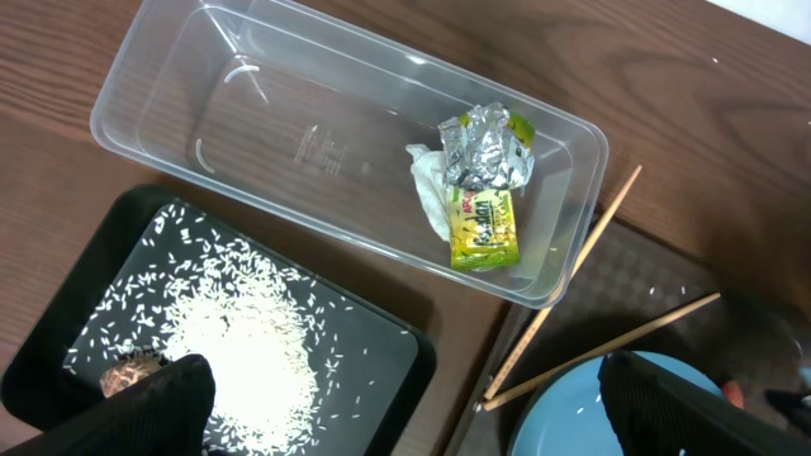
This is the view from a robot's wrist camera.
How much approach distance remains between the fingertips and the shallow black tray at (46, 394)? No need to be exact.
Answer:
About 15 cm.
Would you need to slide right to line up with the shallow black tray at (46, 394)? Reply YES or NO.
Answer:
NO.
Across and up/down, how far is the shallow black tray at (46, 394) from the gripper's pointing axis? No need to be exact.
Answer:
Left by 28 cm, down by 18 cm.
